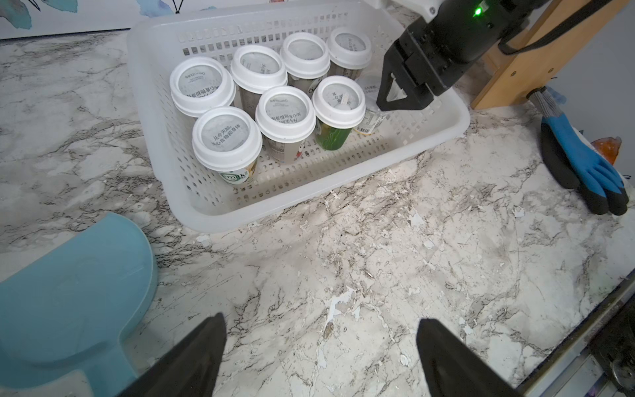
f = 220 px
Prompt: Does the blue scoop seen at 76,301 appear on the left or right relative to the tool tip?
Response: Left.

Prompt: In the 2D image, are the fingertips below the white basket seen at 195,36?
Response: Yes.

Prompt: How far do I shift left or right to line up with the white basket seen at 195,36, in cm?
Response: Left 15.8 cm.

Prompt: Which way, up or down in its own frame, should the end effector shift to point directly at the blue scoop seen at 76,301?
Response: Down.

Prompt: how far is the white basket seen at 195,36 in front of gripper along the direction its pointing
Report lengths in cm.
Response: 27.7 cm.

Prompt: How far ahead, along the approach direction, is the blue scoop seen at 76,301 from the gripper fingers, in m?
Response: 0.099 m.

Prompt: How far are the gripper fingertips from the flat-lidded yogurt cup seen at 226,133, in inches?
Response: 8.2 in.

